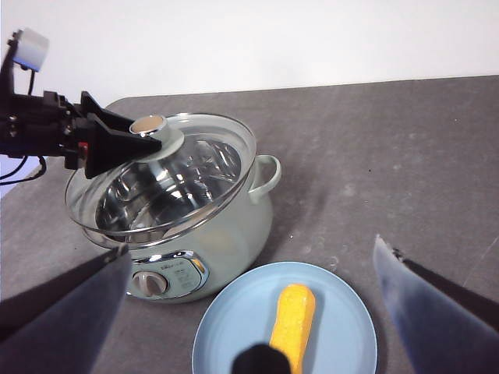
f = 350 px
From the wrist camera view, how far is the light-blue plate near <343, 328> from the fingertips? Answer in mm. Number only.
307
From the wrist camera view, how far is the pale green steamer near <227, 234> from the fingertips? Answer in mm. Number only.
282
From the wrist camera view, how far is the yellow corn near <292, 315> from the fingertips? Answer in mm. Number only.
276
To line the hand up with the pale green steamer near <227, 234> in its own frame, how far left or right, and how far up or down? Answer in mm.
left 33 / down 130
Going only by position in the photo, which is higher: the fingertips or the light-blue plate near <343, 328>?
the fingertips
